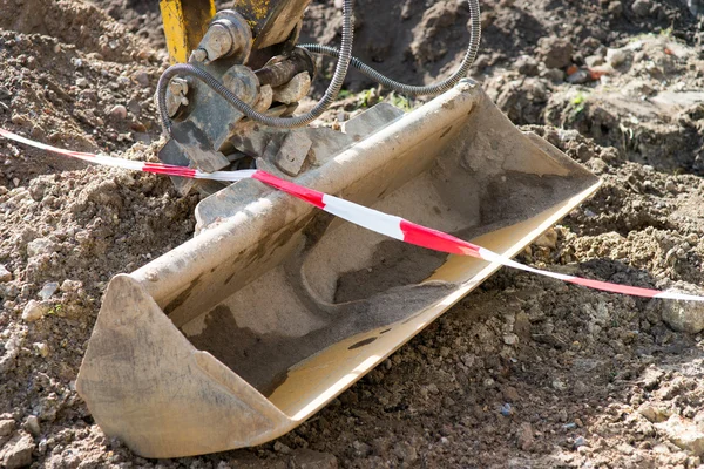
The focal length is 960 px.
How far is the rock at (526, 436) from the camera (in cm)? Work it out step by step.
Opposite edges: (525, 422), (526, 450)
Physical size ≈ 10.4 cm
Apparent size = √((526 - 525)² + (450 - 422)²) = 28 px
Depth = focal length × physical size / apparent size = 960 × 10.4 / 28 = 356.6 cm
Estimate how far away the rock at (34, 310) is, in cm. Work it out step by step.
Opposite edges: (22, 310), (47, 310)
Physical size ≈ 9.9 cm
Apparent size = 47 - 22 = 25 px
Depth = focal length × physical size / apparent size = 960 × 9.9 / 25 = 380.2 cm
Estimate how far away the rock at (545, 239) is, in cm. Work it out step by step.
Opposite edges: (534, 241), (557, 241)
Physical size ≈ 11.6 cm
Apparent size = 557 - 534 = 23 px
Depth = focal length × physical size / apparent size = 960 × 11.6 / 23 = 484.2 cm
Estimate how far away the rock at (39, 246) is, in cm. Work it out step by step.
Opposite edges: (26, 249), (55, 243)
Physical size ≈ 12.6 cm
Apparent size = √((55 - 26)² + (249 - 243)²) = 30 px
Depth = focal length × physical size / apparent size = 960 × 12.6 / 30 = 403.2 cm
